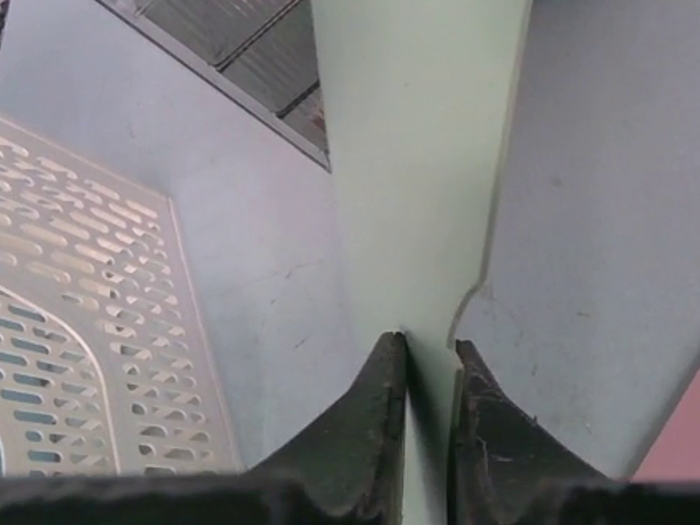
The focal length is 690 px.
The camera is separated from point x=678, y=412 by 28.9 cm.
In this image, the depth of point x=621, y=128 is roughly 35.1 cm.
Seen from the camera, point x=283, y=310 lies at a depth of 44.0 cm.
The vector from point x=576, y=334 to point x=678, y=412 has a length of 6.2 cm.
